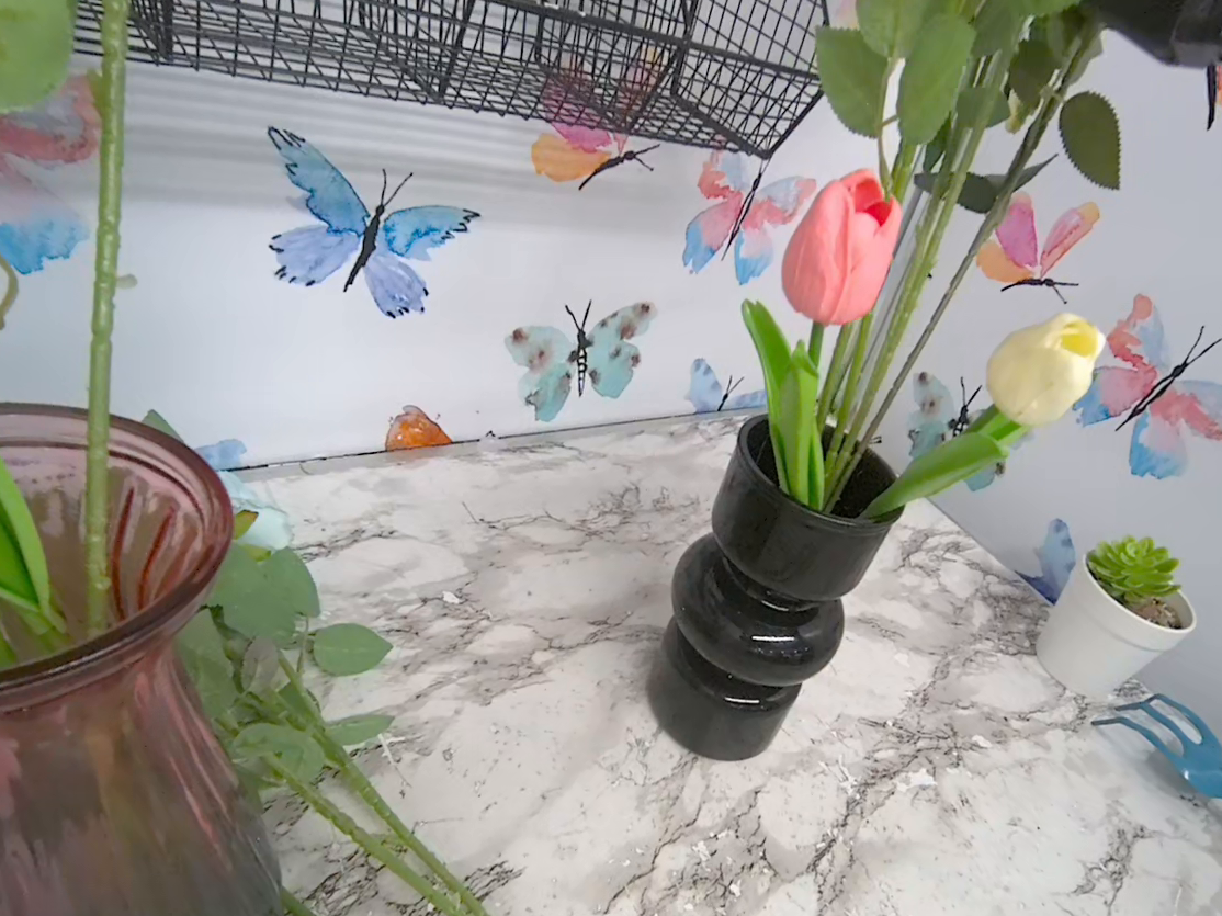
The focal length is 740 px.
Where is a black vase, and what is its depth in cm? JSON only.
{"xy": [765, 578], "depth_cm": 38.0}
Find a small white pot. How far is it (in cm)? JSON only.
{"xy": [1101, 642], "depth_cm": 58.0}
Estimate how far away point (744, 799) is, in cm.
44.2
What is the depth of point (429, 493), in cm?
56.1
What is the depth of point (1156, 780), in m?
0.56
